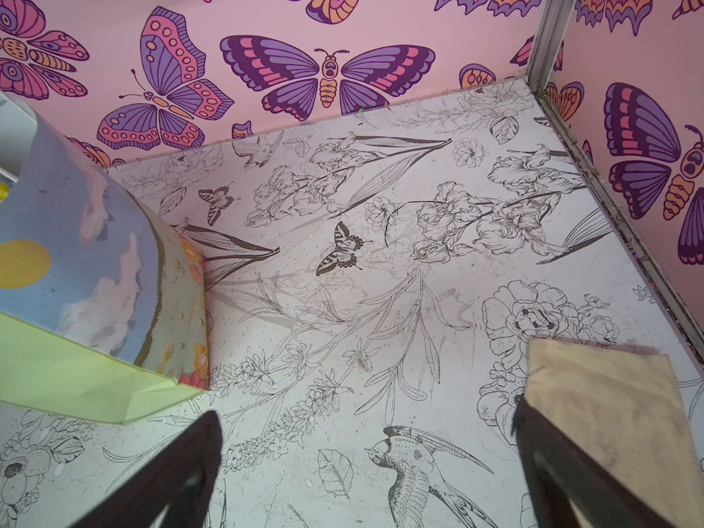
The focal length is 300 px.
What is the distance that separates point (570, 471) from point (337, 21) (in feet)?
1.996

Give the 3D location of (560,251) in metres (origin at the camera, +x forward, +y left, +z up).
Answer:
(0.368, -0.269, 0.015)

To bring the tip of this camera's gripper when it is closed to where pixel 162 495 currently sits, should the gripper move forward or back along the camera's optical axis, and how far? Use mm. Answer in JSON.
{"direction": "back", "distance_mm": 23}

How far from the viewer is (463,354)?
1.103 feet

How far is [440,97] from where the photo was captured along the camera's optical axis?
558 mm

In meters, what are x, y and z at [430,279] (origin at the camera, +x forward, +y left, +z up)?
(0.387, -0.104, -0.019)

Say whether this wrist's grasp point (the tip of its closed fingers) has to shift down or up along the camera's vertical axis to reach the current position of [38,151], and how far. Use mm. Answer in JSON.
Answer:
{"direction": "up", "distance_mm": 121}

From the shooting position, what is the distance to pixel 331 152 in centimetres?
54.4

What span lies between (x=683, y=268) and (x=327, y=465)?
0.470 meters

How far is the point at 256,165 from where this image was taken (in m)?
0.568

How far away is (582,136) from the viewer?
483 mm

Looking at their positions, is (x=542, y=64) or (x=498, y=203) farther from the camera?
(x=542, y=64)

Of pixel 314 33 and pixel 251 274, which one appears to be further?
pixel 314 33

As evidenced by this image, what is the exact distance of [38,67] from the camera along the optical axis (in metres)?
0.537

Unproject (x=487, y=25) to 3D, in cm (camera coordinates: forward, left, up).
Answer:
(50.3, -23.8, 39.1)

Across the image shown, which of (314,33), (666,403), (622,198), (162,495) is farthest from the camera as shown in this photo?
(314,33)

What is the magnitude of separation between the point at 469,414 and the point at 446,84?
0.558 m

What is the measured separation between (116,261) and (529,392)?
1.339ft

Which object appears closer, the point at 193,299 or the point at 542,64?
the point at 193,299

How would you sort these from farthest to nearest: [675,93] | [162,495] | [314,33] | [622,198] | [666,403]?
[314,33]
[622,198]
[675,93]
[666,403]
[162,495]

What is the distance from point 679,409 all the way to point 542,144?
1.177 feet

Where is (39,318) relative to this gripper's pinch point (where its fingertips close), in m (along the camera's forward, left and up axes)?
(0.120, 0.219, 0.014)

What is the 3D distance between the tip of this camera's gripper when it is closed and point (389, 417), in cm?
25.3

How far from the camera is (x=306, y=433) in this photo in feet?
1.097

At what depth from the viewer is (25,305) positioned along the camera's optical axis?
0.207 metres

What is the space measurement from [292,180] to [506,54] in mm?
459

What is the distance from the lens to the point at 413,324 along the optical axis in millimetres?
364
